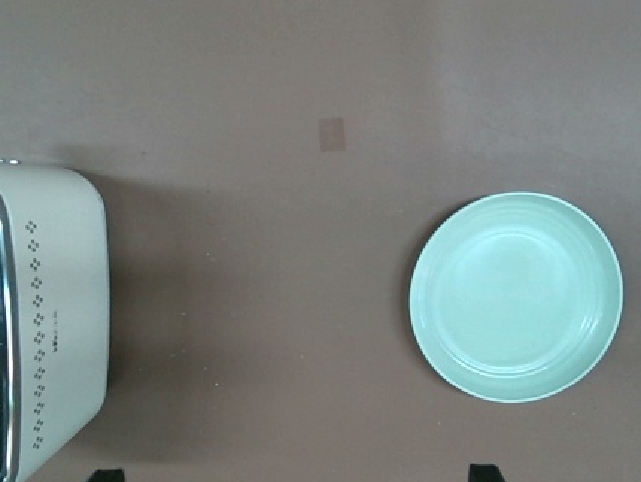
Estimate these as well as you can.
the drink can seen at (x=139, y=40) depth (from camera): Not found
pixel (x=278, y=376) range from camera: 56.2 cm
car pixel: Can't see any car
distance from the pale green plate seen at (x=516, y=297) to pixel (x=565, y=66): 22.0 cm
